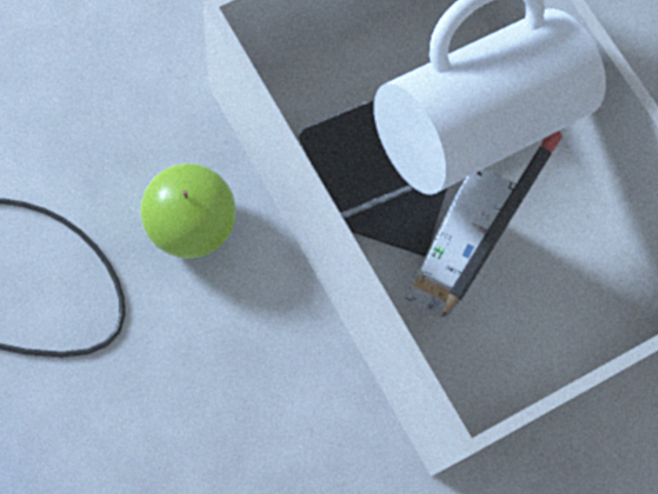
<question>Give the depth of the box at pixel 458,239 relative to the camera. Reply in plain English.</question>
<answer>Maybe 67.4 centimetres.</answer>
<question>Looking at this photo, would you say the spot at 531,309 is nearer to the camera than the mug at pixel 489,90? Answer yes or no.</question>
<answer>no</answer>
<question>is the spot at 454,349 more distant from the lens than the spot at 451,432
Answer yes or no.</question>
<answer>yes</answer>
<question>What's the depth of the spot at 520,155 in this frame? Reply in plain English.</question>
<answer>That's 76.8 centimetres.</answer>
<question>If I'm looking through this camera, how far away is the spot at 453,471? Reply in plain English.</question>
<answer>It's about 70.8 centimetres away.</answer>
<question>Could you estimate how far the spot at 312,249 is from the camera? Reply in plain English.</question>
<answer>I'd estimate 70.7 centimetres.</answer>
<question>What's the distance from my viewpoint to the spot at 435,305? Reply in plain English.</question>
<answer>Somewhere near 71.4 centimetres.</answer>
